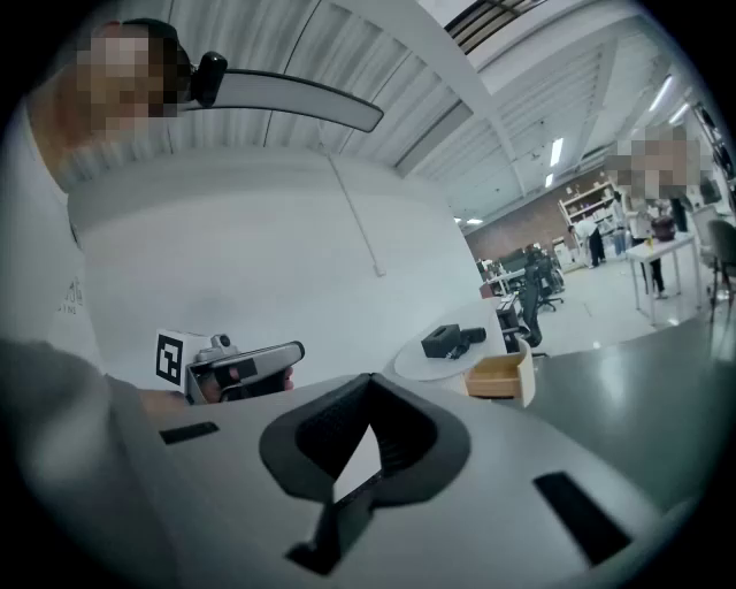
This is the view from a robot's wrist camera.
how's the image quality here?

it's a fisheye view with dark corners, a bit soft and hazy, and a couple of areas are pixelated.

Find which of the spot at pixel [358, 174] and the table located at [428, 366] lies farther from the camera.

spot at pixel [358, 174]

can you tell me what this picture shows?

a wide fisheye view from a gripper in a workshop-like room, with a person in a white shirt on the left near a device with a black and white marker, a round white table with black items and an open drawer ahead, and people and tables in the background.

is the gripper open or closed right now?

open, with a gap between the jaws

